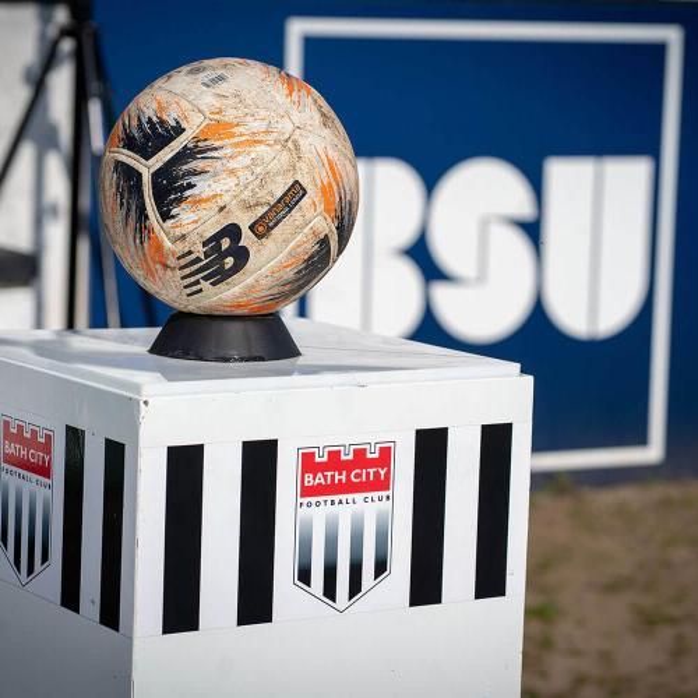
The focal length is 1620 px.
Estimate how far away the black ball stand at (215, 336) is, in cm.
288.3
